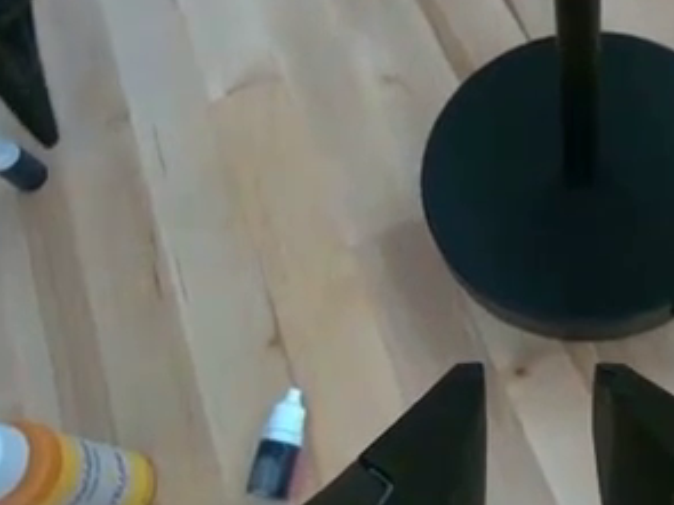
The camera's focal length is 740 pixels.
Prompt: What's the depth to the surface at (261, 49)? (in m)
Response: 0.451 m

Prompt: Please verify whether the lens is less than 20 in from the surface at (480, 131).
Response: yep

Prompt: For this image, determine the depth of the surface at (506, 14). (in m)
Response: 0.406 m

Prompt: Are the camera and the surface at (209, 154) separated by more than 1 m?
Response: nope

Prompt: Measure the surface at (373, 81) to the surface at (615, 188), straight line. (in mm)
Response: 157 mm

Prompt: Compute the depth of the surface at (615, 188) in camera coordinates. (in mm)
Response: 315 mm

